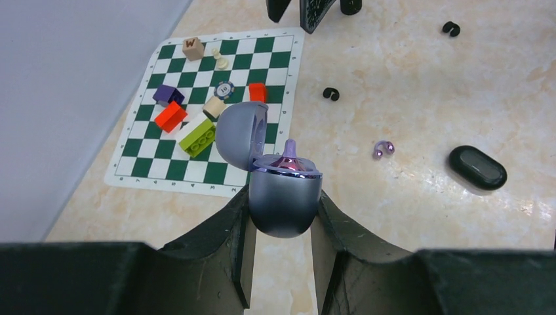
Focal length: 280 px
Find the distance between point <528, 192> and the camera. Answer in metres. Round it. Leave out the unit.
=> 0.34
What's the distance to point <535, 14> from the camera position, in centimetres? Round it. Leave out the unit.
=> 42
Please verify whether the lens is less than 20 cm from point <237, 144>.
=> yes
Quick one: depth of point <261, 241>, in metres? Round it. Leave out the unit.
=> 0.40
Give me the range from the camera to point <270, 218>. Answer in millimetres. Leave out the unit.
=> 100
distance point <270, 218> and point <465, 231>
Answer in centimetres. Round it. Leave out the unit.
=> 34
